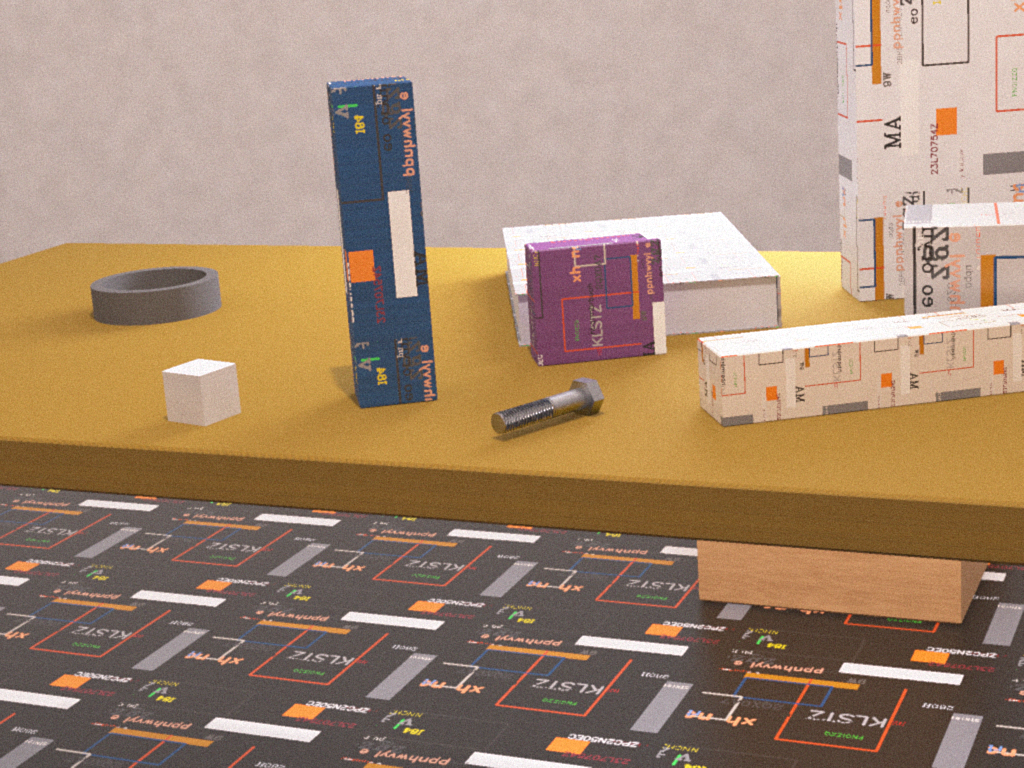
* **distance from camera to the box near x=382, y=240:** 100 cm
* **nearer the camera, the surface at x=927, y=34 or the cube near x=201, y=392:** the cube near x=201, y=392
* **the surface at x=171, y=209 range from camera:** 452 cm
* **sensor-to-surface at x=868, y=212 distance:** 118 cm
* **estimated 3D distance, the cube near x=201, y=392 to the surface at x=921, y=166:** 50 cm
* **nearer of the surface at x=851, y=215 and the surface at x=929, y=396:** the surface at x=929, y=396
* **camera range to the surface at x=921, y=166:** 118 cm
